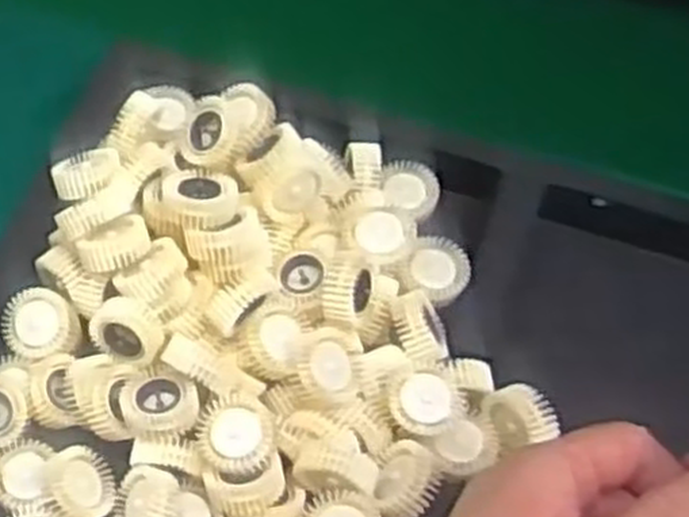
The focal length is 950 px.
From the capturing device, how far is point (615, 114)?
2.384 feet

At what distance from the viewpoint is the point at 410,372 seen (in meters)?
0.40

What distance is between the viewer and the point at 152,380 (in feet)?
1.23

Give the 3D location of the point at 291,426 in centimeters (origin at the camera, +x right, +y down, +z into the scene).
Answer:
(-2.4, 6.9, 38.9)

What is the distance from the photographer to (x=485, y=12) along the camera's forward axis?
0.72 m

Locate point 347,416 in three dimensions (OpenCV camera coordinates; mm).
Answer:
(-2, 64, 393)

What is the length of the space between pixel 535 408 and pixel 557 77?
1.238 feet

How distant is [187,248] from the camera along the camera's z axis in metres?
0.41

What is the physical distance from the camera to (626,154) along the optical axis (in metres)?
0.74

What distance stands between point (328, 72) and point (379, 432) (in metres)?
0.45

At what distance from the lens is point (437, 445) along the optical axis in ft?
1.30

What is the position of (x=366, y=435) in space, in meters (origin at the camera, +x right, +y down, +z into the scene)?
(0.006, 0.072, 0.394)

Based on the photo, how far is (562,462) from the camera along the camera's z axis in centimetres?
32.1

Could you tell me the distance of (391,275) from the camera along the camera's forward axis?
0.44 m

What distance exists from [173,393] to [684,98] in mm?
469
